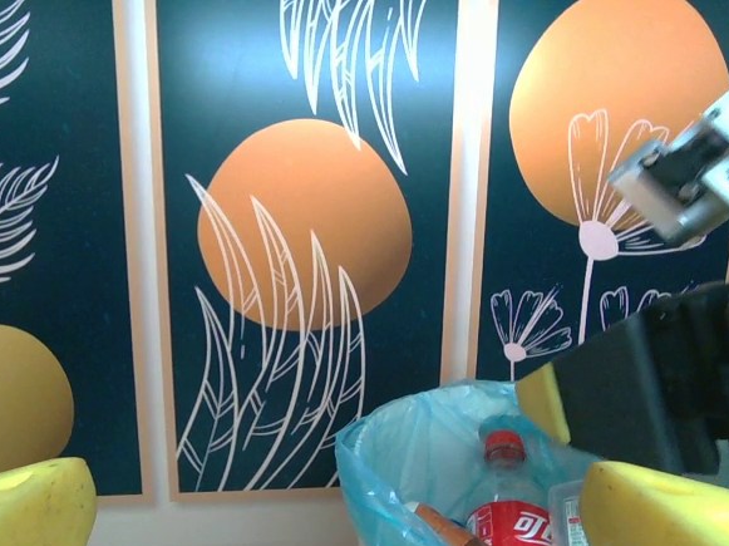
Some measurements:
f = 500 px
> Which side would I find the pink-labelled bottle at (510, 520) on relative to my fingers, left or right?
That's right.
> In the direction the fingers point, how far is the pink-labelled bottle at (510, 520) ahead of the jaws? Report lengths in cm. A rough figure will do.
16 cm from the fingertips.
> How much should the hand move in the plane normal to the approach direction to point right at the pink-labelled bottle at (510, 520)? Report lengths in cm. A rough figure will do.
The gripper should go 11 cm right and 20 cm down.
